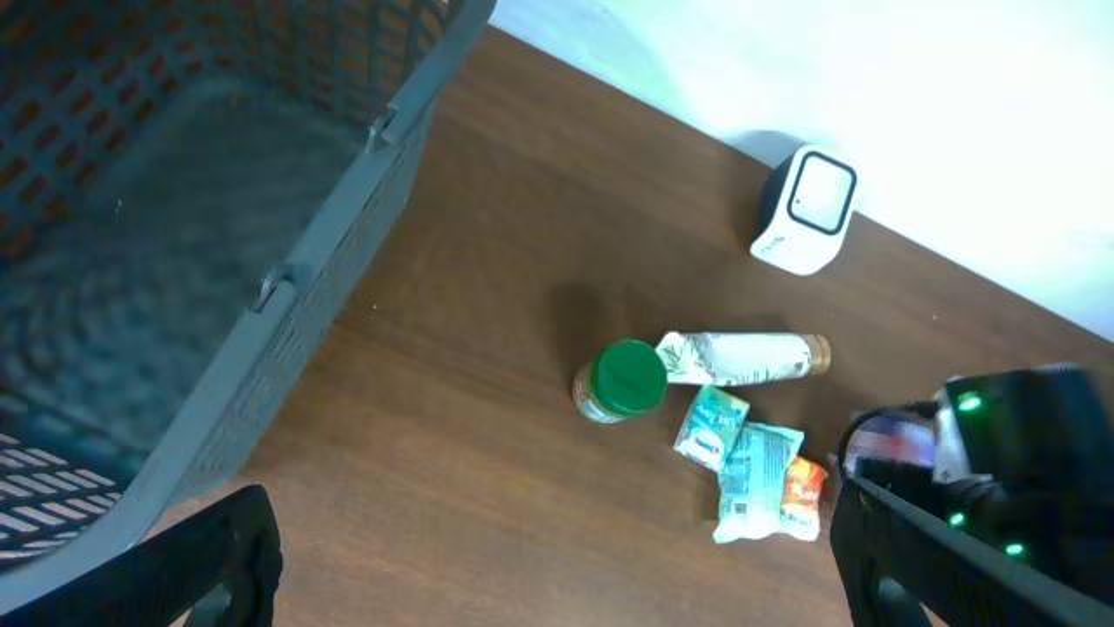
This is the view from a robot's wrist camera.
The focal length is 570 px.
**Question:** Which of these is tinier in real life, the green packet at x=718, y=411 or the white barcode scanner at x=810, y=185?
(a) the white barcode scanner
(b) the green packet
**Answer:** b

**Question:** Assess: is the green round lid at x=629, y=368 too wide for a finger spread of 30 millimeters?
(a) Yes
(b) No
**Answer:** a

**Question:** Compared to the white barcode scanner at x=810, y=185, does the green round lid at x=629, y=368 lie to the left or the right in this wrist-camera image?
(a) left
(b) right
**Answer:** a

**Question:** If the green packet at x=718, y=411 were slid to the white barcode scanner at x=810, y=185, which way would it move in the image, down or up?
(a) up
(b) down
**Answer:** a

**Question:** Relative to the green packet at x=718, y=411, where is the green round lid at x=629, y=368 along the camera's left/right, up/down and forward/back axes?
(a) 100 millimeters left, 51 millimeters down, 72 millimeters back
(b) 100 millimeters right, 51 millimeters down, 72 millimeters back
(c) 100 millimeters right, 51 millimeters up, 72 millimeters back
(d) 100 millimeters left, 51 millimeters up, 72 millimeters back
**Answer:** d

